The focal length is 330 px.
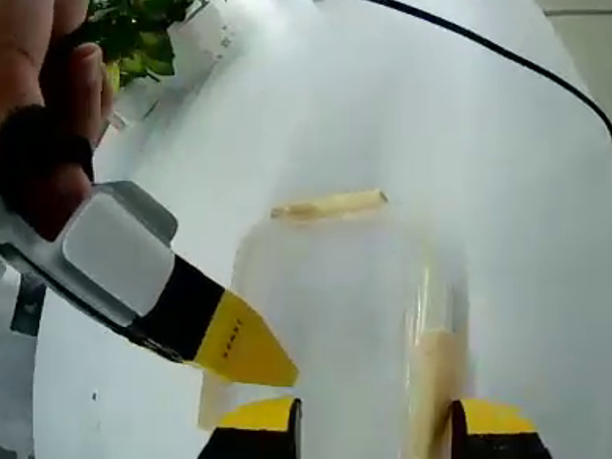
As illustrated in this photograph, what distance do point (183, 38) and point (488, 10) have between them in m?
0.480

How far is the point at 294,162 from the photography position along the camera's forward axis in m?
0.310

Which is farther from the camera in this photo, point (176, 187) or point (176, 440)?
point (176, 187)

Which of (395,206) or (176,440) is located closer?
(395,206)

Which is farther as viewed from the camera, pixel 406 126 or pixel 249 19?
pixel 249 19

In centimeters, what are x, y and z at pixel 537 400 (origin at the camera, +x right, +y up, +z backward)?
(11.6, -9.0, -12.5)

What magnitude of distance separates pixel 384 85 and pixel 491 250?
0.637ft

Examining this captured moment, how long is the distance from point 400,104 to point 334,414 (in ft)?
0.818

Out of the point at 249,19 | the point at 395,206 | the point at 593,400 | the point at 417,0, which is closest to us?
the point at 593,400

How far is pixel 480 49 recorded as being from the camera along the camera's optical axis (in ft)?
0.811

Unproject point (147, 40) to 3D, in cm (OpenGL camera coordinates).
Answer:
(-28.7, 31.4, -45.1)

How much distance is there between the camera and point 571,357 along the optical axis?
0.123 metres

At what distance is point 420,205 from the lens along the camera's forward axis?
0.709 ft

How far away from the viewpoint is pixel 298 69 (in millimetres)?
395

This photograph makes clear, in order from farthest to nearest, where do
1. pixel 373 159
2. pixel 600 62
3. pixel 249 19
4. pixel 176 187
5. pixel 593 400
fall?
pixel 600 62 > pixel 249 19 > pixel 176 187 > pixel 373 159 > pixel 593 400

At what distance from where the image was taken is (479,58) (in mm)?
243

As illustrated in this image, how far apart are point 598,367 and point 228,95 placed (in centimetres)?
53.9

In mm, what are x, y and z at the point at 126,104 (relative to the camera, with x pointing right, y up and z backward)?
(-437, 289, -665)

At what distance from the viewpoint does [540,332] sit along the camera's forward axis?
139 millimetres

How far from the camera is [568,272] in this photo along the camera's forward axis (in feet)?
0.465

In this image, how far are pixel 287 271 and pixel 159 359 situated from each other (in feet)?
0.619

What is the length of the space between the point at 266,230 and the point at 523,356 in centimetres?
22.2

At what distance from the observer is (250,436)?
7.7 cm
